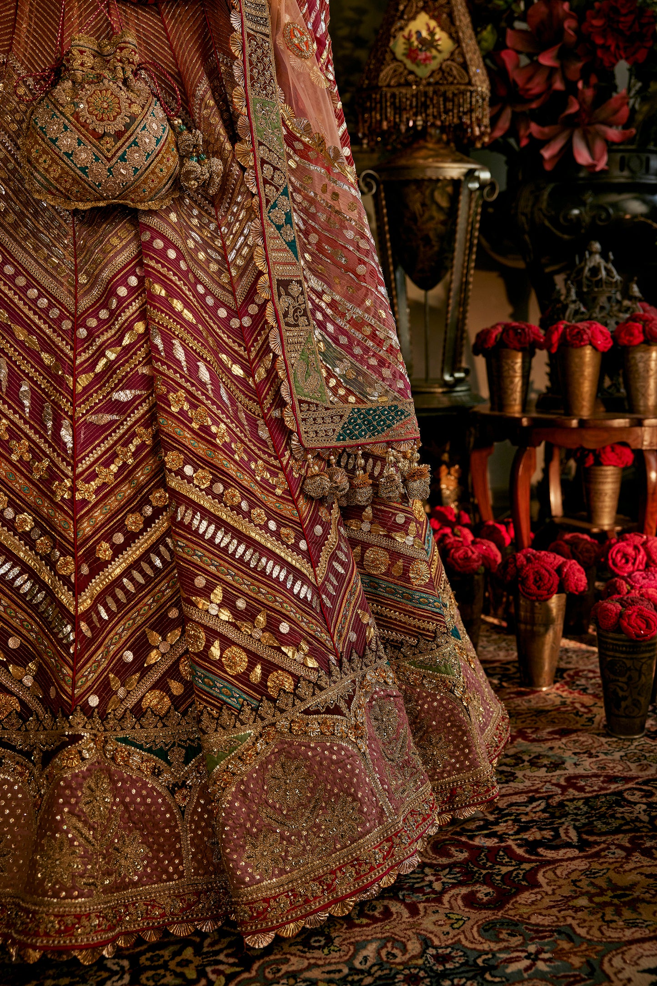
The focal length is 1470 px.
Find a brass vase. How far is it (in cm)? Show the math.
Pixel: (539, 638)
Endpoints: (537, 690), (541, 601)
Size in pixels = √((541 - 537)² + (690 - 601)²) = 89 px
Physical size ≈ 14.4 cm
Distance from the camera = focal length × physical size / size in pixels = 1470 × 14.4 / 89 = 237.8 cm
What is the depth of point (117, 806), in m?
1.762
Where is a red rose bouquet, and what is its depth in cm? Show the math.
Pixel: (543, 574)
Endpoints: (499, 570), (585, 579)
Size in pixels = √((585 - 499)² + (579 - 570)²) = 86 px
Physical size ≈ 13.9 cm
Distance from the camera = focal length × physical size / size in pixels = 1470 × 13.9 / 86 = 237.6 cm
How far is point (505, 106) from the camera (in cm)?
297.2
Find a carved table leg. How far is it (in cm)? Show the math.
Pixel: (522, 494)
Endpoints: (520, 547), (524, 448)
Size in pixels = √((524 - 520)² + (547 - 448)²) = 99 px
Physical size ≈ 18.4 cm
Distance from the camera = focal length × physical size / size in pixels = 1470 × 18.4 / 99 = 273.2 cm
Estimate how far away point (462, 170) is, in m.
2.790
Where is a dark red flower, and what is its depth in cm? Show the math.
Pixel: (585, 128)
Endpoints: (543, 157), (628, 101)
Size in pixels = √((628 - 543)² + (157 - 101)²) = 102 px
Physical size ≈ 20.1 cm
Distance from the camera = focal length × physical size / size in pixels = 1470 × 20.1 / 102 = 289.7 cm
